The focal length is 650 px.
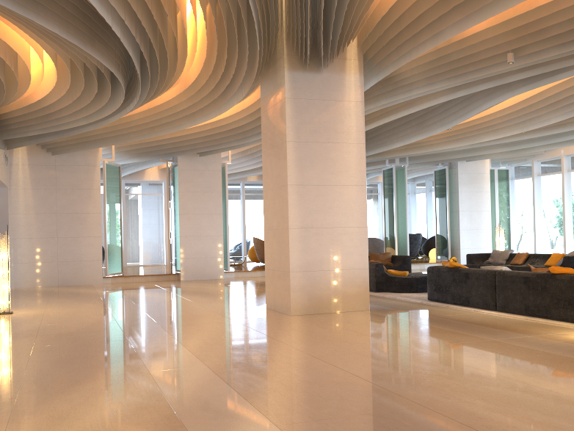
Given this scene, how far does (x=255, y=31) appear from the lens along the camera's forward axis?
9.46 m

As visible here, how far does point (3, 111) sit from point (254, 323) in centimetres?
857

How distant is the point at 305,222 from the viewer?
30.9ft

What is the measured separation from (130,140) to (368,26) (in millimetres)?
8192

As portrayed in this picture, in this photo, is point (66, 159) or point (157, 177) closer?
point (66, 159)

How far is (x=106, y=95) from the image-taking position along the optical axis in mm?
11607

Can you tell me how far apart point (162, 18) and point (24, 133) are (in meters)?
7.33

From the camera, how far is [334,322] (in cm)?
839

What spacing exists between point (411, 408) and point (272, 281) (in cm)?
609

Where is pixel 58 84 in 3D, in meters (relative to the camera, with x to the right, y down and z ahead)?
(-4.27, -2.45, 12.37)

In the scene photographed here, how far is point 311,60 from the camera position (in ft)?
31.3

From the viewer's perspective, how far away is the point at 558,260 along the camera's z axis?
14.5 meters

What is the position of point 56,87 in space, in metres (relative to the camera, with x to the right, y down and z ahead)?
(-4.33, -2.42, 12.46)

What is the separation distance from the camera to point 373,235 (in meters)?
28.8

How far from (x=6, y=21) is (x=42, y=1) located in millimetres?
1981

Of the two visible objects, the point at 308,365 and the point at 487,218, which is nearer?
the point at 308,365

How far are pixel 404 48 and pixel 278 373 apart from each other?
5310 mm

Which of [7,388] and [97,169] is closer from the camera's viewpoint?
[7,388]

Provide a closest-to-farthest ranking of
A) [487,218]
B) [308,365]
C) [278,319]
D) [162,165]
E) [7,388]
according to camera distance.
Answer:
[7,388]
[308,365]
[278,319]
[487,218]
[162,165]

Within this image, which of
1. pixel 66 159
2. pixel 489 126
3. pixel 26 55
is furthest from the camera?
pixel 66 159

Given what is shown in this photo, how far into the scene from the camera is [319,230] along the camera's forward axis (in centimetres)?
948

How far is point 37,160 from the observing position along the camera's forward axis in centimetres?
1759

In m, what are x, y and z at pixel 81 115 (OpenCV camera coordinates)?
(-4.00, -1.95, 12.89)
